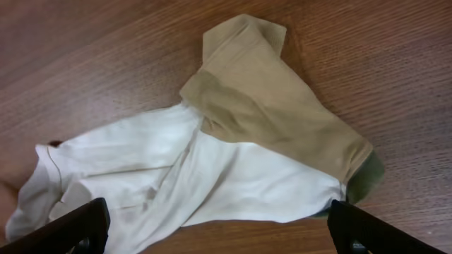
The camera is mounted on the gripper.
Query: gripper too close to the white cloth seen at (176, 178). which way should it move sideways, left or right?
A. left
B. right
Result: B. right
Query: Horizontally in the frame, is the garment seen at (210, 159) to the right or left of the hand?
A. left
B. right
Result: A. left
